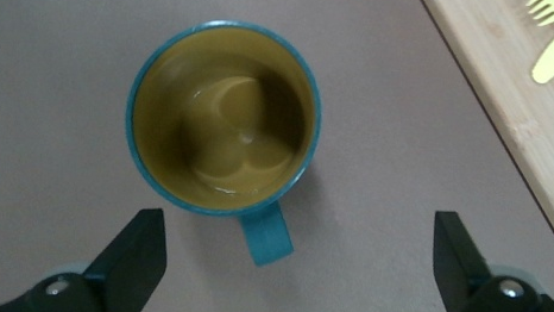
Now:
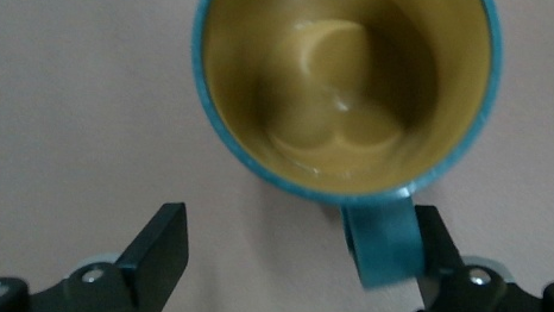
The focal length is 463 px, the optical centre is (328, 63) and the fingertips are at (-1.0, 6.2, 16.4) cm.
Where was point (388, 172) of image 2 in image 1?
[273, 188]
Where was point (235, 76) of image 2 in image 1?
[161, 132]
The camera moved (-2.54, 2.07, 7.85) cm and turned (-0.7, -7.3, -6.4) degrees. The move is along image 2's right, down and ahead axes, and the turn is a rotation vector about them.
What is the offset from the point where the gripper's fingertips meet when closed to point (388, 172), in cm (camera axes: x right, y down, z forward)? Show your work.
Same point in image 1: (273, 188)
Lens distortion: small
Corrected for the turn = (273, 188) rotated by (0.7, 7.3, 6.4) degrees = (319, 177)
Shift in x = 319 − 388 = -69 px
Pixels from centre = 319 − 328 = -9 px
Depth = (focal length × move right − pixels from centre × move ahead) ÷ shift = (463 × (-2.54) − (-9) × 7.85) ÷ (-69) = (-1176.02 − (-70.65)) ÷ (-69) = -1105.37 ÷ (-69) = 16.0 cm
Right of the camera = (x − centre x) × depth ÷ focal length = (388 − 328) × 16.0 ÷ 463 = 2.1 cm
Down from the camera = (y − centre y) × depth ÷ focal length = (172 − 63) × 16.0 ÷ 463 = 3.8 cm
From the fingertips = (right, down, depth) − fingertips = (2.1, 3.8, 16.0) − (-1.0, 6.2, 16.4) = (3.1, -2.4, -0.4) cm
Would closing now pinch that exact spot? no
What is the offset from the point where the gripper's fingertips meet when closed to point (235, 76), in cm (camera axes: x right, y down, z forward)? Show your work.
Same point in image 1: (161, 132)
Lens distortion: small
Corrected for the turn = (161, 132) rotated by (0.7, 7.3, 6.4) degrees = (219, 109)
Shift in y = 109 − 76 = 33 px
Pixels from centre = 109 − 63 = 46 px
Depth = (focal length × move down − pixels from centre × move ahead) ÷ shift = (463 × 2.07 − 46 × 7.85) ÷ 33 = (958.41 − 361.1) ÷ 33 = 597.31 ÷ 33 = 18.1 cm
Right of the camera = (x − centre x) × depth ÷ focal length = (235 − 328) × 18.1 ÷ 463 = -3.6 cm
Down from the camera = (y − centre y) × depth ÷ focal length = (76 − 63) × 18.1 ÷ 463 = 0.5 cm
From the fingertips = (right, down, depth) − fingertips = (-3.6, 0.5, 18.1) − (-1.0, 6.2, 16.4) = (-2.6, -5.7, 1.7) cm
Would closing now pinch that exact spot? no
